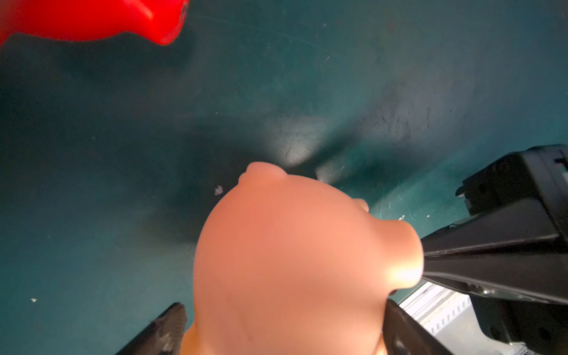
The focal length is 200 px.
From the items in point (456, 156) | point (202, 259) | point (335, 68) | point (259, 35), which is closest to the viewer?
point (202, 259)

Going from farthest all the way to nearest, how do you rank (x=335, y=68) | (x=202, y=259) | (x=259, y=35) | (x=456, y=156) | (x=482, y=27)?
(x=456, y=156)
(x=482, y=27)
(x=335, y=68)
(x=259, y=35)
(x=202, y=259)

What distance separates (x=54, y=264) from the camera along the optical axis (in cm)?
12.4

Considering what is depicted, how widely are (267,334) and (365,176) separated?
0.463 feet

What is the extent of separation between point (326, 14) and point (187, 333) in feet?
0.603

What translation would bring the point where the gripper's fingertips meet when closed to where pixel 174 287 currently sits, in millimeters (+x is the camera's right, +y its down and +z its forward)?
(-83, 26, 60)

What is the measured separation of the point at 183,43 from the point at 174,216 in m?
0.099

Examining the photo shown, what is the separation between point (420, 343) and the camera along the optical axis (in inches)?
2.59

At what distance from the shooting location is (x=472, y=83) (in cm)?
18.2

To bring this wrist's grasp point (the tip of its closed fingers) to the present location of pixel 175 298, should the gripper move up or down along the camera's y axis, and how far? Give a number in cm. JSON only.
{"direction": "down", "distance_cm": 3.5}

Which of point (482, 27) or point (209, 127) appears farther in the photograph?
point (482, 27)

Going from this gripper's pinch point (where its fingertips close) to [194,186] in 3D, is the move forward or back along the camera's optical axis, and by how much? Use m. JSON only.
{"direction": "forward", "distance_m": 0.040}

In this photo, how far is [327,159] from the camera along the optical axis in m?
0.160

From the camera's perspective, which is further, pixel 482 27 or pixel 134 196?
pixel 482 27

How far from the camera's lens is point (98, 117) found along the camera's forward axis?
10.8cm

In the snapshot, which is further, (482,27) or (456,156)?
(456,156)

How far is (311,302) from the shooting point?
0.276 ft

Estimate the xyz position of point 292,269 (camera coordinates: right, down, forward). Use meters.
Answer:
(0.005, 0.035, 0.086)

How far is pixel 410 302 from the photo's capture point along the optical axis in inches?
10.86

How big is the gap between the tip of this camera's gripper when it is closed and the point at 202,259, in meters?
0.042

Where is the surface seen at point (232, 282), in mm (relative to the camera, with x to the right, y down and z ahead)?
(-22, 41, 88)

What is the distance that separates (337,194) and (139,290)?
0.516 feet

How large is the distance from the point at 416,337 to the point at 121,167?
16.2 cm

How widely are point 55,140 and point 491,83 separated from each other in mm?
339

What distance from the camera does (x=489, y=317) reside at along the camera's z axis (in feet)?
0.474

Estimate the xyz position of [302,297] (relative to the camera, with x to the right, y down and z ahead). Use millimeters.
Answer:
(9, 45, 84)

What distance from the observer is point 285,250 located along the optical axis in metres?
0.087
